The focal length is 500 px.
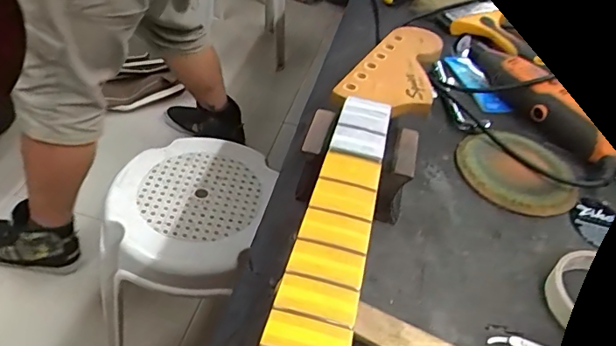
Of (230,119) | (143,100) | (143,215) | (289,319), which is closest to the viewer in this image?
(289,319)

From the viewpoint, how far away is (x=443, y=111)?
571 mm

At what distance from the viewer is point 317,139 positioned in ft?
1.324

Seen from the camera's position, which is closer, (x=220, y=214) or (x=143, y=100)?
(x=220, y=214)

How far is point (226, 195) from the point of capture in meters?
0.884

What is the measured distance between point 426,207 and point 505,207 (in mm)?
78

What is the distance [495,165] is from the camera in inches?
19.58

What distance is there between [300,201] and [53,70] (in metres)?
0.731

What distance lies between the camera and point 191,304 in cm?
117.6

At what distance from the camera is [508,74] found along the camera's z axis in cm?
58.4

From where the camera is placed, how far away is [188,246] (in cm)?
79.4

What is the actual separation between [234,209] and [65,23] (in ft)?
1.517

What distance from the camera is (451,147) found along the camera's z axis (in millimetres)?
518

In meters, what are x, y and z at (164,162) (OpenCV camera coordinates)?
(-0.263, -0.018, 0.907)

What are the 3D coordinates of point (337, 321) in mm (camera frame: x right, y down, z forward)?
(17, 85, 282)

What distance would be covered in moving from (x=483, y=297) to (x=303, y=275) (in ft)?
0.545

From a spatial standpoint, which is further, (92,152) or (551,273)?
(92,152)

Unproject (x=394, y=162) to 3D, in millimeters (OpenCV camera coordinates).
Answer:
(70, -9, 405)

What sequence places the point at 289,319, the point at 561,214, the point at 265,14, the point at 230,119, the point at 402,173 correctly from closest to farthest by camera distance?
the point at 289,319
the point at 402,173
the point at 561,214
the point at 230,119
the point at 265,14

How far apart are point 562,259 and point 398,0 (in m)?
0.479

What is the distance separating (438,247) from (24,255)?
107.3 centimetres

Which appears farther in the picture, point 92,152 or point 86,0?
point 92,152

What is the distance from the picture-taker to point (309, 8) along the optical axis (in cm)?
236.3
